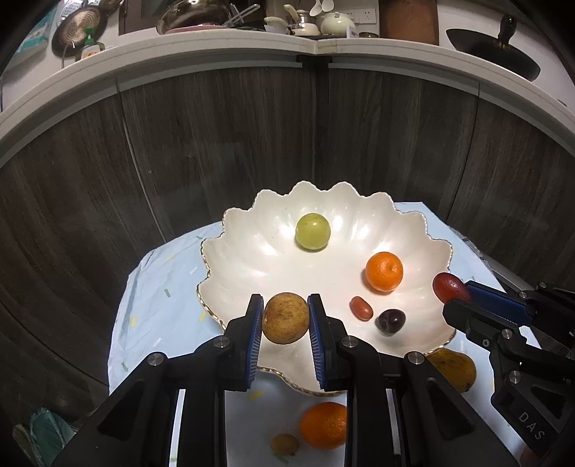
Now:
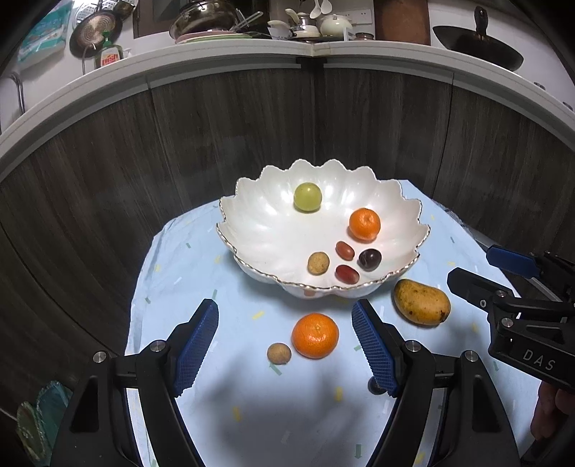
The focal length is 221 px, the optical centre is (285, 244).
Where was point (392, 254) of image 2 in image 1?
[417, 314]
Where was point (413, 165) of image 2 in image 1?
[428, 183]
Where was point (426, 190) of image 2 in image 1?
[440, 212]
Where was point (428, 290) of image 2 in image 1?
[455, 360]
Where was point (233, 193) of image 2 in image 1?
[221, 214]
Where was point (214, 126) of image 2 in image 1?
[197, 136]
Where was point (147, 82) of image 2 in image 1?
[117, 85]
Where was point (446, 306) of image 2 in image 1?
[473, 376]
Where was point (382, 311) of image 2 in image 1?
hidden
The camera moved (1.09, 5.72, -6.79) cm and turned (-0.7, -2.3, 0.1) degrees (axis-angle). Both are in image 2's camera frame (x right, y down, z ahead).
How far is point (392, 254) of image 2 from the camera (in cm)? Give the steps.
Same point in image 1: (417, 314)
Lens distortion: too large to triangulate
Estimated depth ≈ 26.7 cm
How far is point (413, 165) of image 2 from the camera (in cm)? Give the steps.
Same point in image 1: (428, 183)
Lens distortion: too large to triangulate
Estimated depth ≈ 43.9 cm
